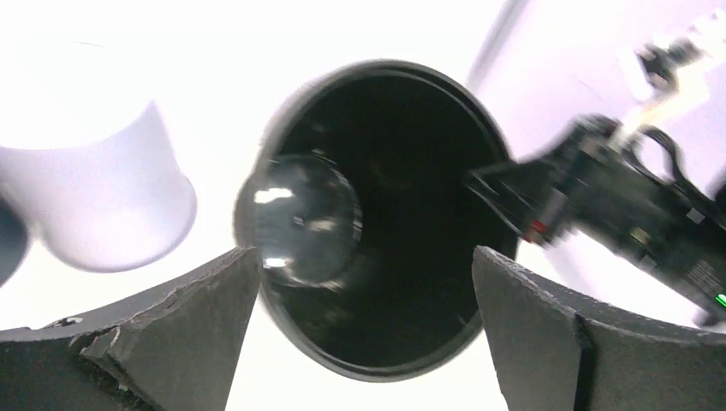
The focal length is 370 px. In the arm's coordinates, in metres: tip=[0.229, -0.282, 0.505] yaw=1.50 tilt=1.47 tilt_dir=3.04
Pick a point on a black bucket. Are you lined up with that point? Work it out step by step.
Black bucket: pixel (385, 223)
Where the gripper would land if it went straight down: (316, 339)
Offset right in the picture ≈ 0.085 m
Offset up in the picture ≈ 0.168 m
Picture right, in the arm's axes = (cos(yaw), sin(yaw)) = (cos(1.50), sin(1.50)) = (0.071, 0.997)
Picture up, in the arm's axes = (-sin(yaw), cos(yaw)) = (-0.997, 0.071)
Move = offset right × picture right + offset up × picture up = 0.085 × (0.071, 0.997) + 0.168 × (-0.997, 0.071) = (-0.161, 0.097) m
Goal = tip + move = (0.229, -0.282) + (-0.161, 0.097) = (0.068, -0.185) m
Distance to move = √((-0.161)² + 0.097²) = 0.188 m
Lined up (within 0.02 m)? 0.188 ≥ 0.02, so no
